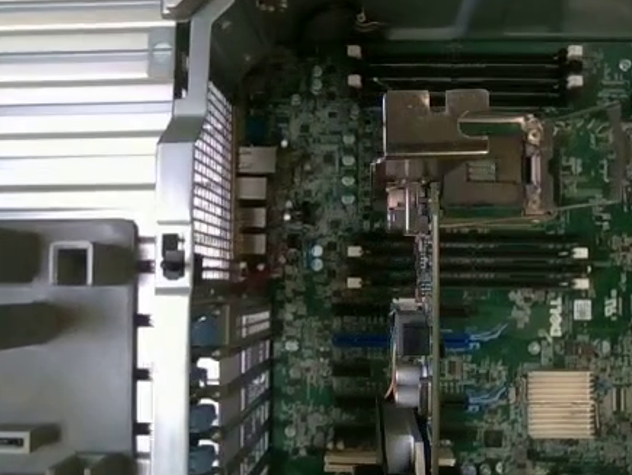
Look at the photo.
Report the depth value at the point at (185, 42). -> About 27.8 cm
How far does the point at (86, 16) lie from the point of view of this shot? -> About 45.5 cm
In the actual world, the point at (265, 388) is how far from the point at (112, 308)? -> About 13.3 cm
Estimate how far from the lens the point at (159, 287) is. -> About 25.1 cm
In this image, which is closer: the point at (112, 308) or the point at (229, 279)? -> The point at (229, 279)
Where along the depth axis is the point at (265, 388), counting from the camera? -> About 37.6 cm
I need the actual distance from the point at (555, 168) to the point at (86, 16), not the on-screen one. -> About 36.5 cm
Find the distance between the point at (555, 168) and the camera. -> About 38.1 cm
